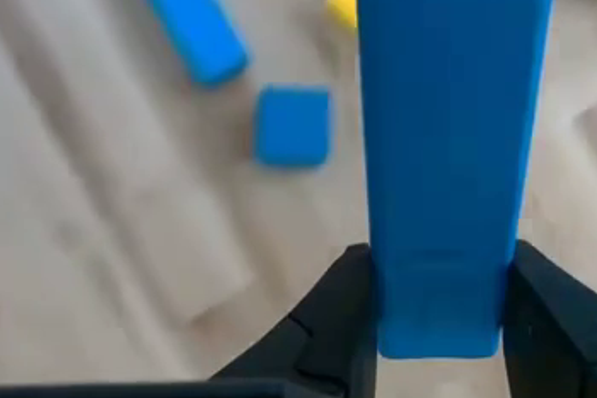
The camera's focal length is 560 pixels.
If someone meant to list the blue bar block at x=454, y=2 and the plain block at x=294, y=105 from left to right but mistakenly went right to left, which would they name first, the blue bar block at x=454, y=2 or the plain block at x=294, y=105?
the blue bar block

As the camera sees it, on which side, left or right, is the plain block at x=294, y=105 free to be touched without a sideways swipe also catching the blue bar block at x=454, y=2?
left

